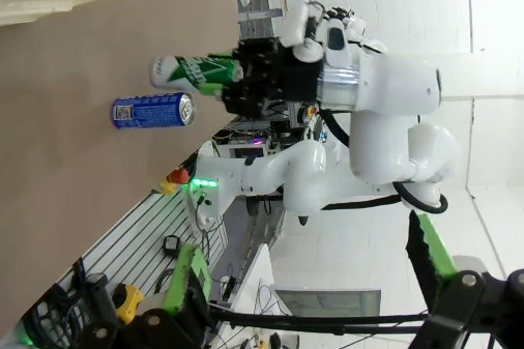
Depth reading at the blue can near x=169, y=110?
54.1cm
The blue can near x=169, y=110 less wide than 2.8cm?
No
